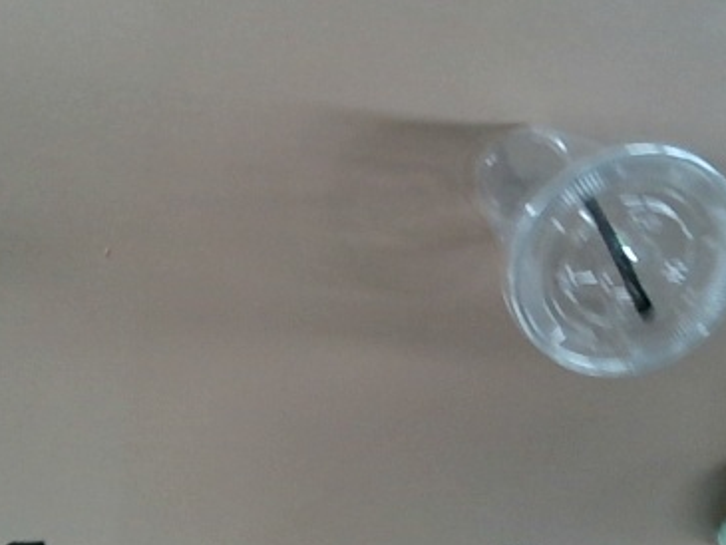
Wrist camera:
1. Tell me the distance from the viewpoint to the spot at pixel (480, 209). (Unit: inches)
around 17.8 in
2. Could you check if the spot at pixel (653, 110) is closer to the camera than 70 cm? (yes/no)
yes
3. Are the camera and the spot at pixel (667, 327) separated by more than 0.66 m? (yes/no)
no
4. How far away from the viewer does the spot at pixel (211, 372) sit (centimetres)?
around 47.3 cm
